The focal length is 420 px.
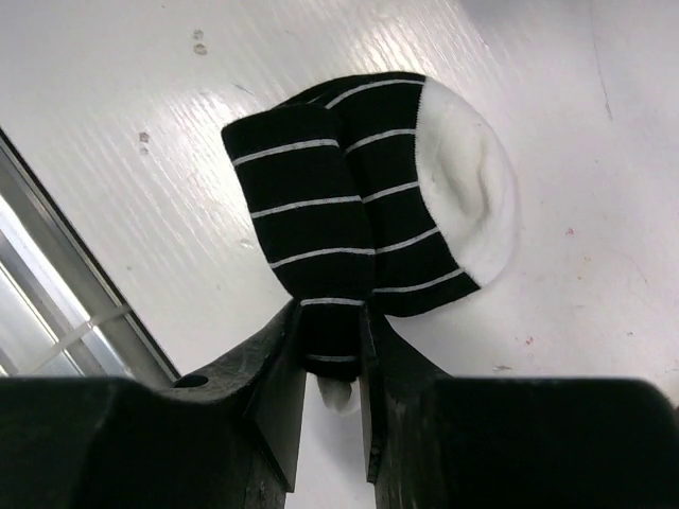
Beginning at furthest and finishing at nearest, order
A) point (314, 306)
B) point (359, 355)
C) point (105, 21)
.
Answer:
point (105, 21) → point (314, 306) → point (359, 355)

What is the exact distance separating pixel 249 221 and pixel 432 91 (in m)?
0.080

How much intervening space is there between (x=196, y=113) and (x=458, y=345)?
0.131m

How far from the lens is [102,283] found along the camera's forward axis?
0.547ft

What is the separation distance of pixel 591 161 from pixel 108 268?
0.186 m

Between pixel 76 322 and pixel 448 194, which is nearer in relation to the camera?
pixel 448 194

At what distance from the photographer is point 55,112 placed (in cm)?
15.8

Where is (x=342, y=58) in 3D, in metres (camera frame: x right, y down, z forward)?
(-0.002, -0.069, 0.147)

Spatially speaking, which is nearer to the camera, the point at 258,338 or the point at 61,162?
the point at 258,338

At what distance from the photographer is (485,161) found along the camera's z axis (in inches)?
5.38

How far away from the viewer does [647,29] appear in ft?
0.453

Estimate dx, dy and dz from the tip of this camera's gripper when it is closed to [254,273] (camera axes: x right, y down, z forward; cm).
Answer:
(-3.1, -1.1, 1.1)

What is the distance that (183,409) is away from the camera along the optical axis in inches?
1.27

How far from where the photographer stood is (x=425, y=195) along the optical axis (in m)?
0.139

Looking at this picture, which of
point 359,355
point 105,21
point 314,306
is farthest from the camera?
point 105,21

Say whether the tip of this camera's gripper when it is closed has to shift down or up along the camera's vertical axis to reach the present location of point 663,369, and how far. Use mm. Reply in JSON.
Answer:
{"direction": "down", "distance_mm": 25}

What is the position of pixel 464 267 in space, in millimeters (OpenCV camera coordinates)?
(39, 5, 141)

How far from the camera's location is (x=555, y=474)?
0.096 ft

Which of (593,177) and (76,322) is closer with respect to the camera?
(593,177)

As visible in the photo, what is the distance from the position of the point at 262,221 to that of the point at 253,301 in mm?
49

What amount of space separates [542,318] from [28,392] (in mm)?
156

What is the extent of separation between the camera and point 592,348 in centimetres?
15.4

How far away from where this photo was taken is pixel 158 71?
15.3cm

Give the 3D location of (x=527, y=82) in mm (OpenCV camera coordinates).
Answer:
(62, -59, 143)

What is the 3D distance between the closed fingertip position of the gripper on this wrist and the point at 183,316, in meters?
0.063

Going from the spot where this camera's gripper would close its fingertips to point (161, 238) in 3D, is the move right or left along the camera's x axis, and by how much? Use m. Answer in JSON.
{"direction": "left", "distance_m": 0.067}

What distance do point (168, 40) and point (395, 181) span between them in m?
0.099
